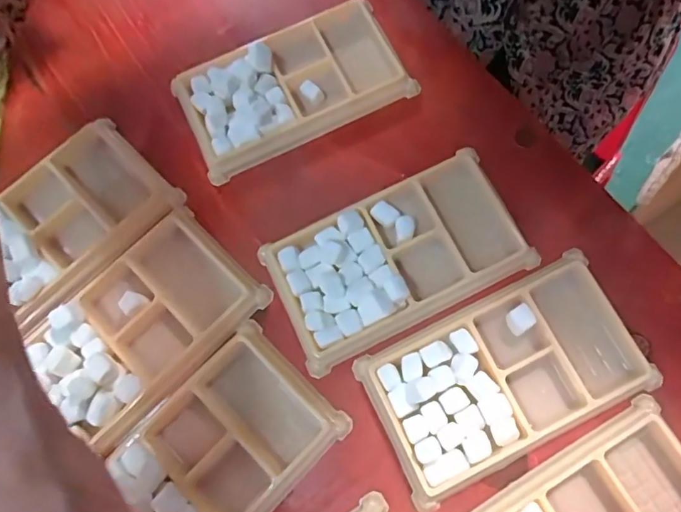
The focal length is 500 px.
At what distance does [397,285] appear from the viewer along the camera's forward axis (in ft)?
0.842

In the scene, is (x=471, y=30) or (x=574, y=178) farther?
(x=471, y=30)

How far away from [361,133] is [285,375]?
0.148 meters

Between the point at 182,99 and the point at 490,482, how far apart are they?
0.925 ft

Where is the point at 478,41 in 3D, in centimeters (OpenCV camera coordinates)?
(11.1, -17.2, 39.0)

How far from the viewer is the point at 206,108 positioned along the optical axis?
12.18 inches

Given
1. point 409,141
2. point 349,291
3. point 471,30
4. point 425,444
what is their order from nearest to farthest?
point 425,444
point 349,291
point 409,141
point 471,30

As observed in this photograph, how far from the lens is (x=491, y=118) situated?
0.298 meters

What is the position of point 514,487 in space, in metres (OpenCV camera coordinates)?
(0.085, 0.112, 0.232)

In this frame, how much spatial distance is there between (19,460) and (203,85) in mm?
229

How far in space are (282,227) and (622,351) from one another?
196 millimetres

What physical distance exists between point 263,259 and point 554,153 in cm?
18.0

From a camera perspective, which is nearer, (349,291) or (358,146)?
(349,291)

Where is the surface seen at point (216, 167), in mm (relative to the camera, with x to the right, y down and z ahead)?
(-71, -51, 303)

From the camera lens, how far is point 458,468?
9.16 inches

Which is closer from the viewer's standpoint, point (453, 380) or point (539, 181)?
point (453, 380)

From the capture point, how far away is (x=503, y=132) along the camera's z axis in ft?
0.961

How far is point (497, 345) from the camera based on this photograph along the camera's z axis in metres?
0.255

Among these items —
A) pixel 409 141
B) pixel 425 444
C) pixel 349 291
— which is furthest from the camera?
pixel 409 141

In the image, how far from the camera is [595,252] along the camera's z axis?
261 mm

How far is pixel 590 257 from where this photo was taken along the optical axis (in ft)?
0.858

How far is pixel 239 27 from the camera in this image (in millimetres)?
344

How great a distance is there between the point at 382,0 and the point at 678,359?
281 millimetres
